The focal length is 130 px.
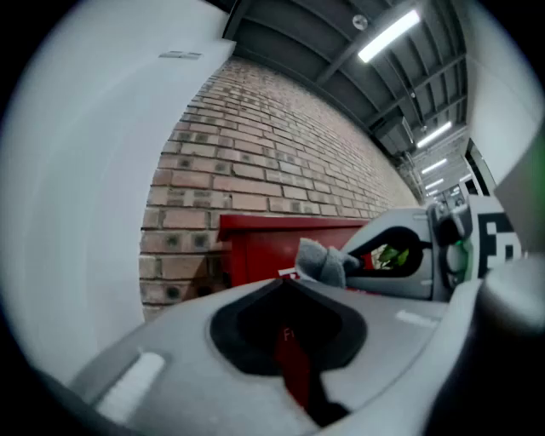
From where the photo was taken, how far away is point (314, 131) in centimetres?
79.9

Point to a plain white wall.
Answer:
[77,187]

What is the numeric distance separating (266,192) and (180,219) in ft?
0.892

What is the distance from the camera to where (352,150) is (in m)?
1.094

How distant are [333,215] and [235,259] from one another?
0.534m

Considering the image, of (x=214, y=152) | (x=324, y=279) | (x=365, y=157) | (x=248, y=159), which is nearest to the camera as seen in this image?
(x=324, y=279)

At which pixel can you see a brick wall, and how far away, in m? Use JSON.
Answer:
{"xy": [255, 153], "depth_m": 0.467}

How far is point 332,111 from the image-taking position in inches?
54.44

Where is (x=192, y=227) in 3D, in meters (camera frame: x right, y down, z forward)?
(-0.216, 0.030, 0.292)

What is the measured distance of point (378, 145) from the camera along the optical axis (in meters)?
2.308

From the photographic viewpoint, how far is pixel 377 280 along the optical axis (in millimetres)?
99

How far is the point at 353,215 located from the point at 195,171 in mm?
764

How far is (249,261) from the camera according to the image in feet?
0.479

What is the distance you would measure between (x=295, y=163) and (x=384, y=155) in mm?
3284

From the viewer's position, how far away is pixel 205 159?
362 mm

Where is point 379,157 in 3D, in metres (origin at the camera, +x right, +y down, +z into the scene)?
(1.842, -1.077, 1.861)

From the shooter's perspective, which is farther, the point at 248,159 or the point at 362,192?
the point at 362,192

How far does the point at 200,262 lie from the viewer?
0.905 feet

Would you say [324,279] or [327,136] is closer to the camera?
[324,279]
